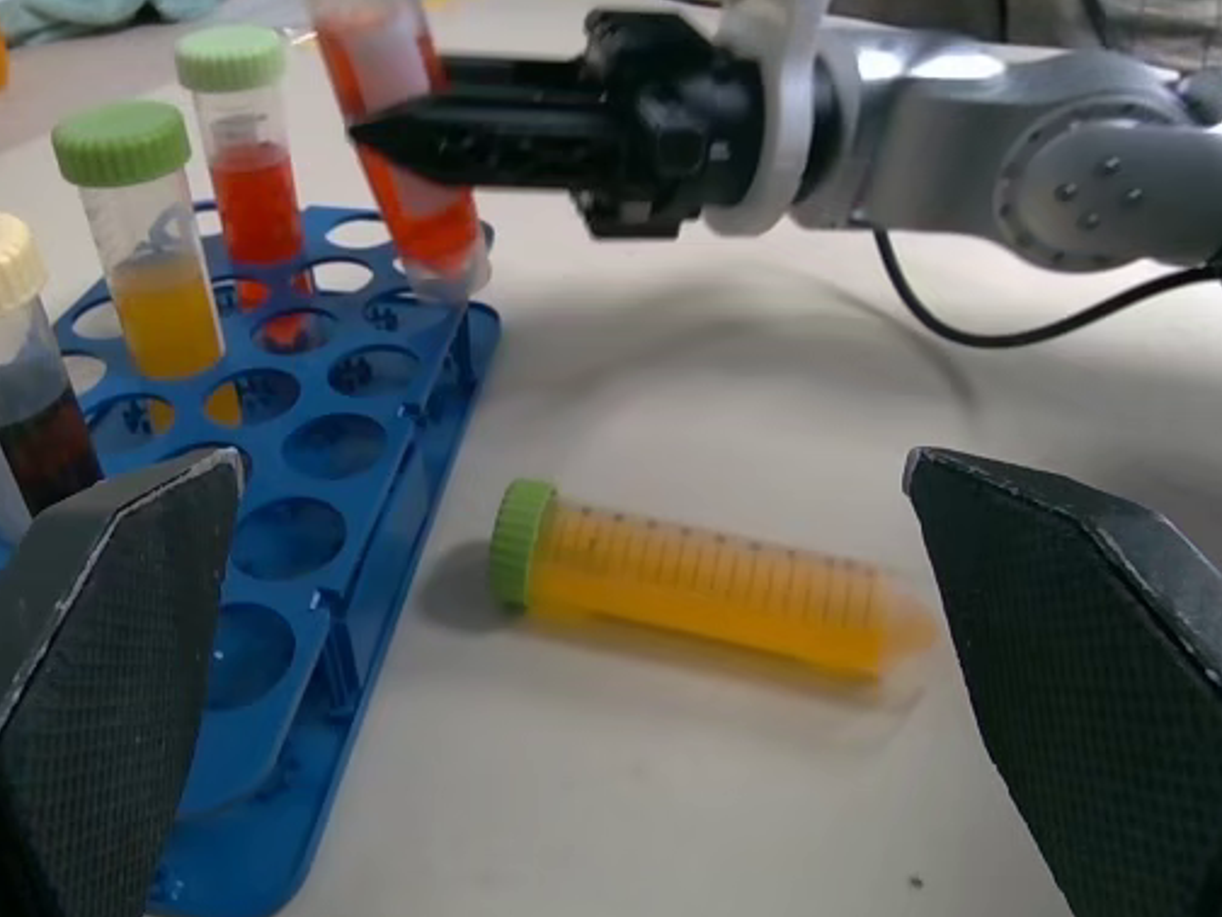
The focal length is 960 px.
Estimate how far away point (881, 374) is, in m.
0.337
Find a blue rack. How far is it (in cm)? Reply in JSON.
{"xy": [357, 382], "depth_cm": 29.3}
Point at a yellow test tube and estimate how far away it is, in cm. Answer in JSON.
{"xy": [568, 559], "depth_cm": 24.5}
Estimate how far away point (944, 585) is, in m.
0.097
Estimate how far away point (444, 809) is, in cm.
22.1
